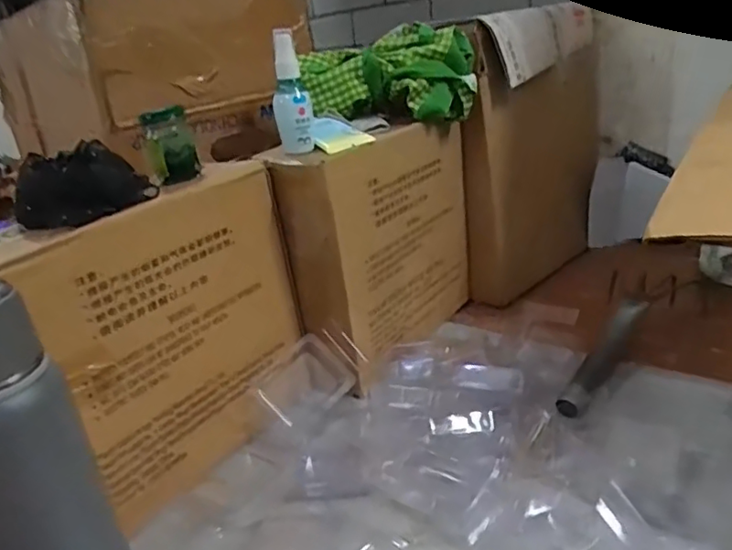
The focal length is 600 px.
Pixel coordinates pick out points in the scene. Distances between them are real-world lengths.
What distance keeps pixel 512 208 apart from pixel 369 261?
0.278m

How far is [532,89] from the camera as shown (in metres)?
0.821

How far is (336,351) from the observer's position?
2.163 feet

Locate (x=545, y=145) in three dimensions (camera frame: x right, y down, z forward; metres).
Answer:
(0.258, -0.185, 0.866)

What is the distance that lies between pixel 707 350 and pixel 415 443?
0.379 meters

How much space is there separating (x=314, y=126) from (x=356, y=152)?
9.0 centimetres

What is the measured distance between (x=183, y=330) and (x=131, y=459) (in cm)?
11.9

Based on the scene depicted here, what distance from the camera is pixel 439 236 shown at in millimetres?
786

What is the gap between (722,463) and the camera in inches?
20.54

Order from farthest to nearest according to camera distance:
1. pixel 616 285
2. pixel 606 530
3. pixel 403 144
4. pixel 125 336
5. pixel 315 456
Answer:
pixel 616 285 > pixel 403 144 > pixel 315 456 > pixel 125 336 > pixel 606 530

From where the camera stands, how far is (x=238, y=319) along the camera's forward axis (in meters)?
0.608

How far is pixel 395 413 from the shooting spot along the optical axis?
0.604 meters

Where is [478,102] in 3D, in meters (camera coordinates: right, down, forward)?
(0.142, -0.220, 0.767)

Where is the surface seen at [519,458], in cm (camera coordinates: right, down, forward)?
(14.3, 17.1, 56.0)

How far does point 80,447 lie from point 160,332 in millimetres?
139

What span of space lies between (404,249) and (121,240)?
336mm

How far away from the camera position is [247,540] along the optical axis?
51.1 centimetres

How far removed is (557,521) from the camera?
18.68 inches

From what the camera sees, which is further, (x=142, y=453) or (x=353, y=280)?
(x=353, y=280)

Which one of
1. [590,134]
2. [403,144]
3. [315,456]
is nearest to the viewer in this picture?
[315,456]

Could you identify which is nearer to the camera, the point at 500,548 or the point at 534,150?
the point at 500,548

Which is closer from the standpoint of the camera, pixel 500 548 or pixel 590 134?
pixel 500 548

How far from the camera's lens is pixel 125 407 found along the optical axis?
0.517 metres
